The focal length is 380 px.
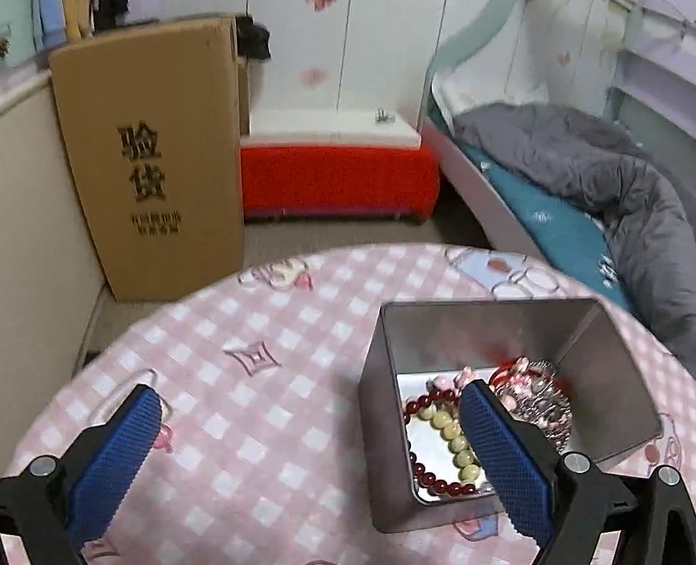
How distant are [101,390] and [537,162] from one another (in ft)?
4.209

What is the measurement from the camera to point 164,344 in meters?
0.216

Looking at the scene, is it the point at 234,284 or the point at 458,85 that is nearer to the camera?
the point at 234,284

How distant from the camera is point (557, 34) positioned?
1.330 m

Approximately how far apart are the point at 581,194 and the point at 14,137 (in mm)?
1513

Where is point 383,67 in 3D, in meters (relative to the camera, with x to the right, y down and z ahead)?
(0.165, -0.895, 1.408)

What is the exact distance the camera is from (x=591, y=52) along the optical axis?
4.568ft

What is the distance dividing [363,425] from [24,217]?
844 millimetres

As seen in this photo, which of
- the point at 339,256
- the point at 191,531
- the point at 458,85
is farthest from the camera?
the point at 458,85

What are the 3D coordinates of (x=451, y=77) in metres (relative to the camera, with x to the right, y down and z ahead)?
(0.466, -0.882, 1.434)

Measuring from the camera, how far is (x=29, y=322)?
2.032ft

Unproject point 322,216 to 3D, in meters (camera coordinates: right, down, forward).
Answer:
(-0.104, -0.271, 1.542)

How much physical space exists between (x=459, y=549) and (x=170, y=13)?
5.355ft

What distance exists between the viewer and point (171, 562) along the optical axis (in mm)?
126

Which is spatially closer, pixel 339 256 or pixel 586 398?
pixel 586 398

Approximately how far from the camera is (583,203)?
1025mm

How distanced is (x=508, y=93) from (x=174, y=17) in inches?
58.95

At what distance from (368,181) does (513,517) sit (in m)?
1.372

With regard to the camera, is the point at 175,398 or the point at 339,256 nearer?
the point at 175,398

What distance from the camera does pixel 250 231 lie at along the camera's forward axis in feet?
4.673

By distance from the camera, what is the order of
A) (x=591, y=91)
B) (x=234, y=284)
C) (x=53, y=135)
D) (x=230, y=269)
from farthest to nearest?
(x=591, y=91) → (x=230, y=269) → (x=53, y=135) → (x=234, y=284)

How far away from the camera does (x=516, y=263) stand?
12.20 inches

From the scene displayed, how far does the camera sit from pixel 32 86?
54.5cm
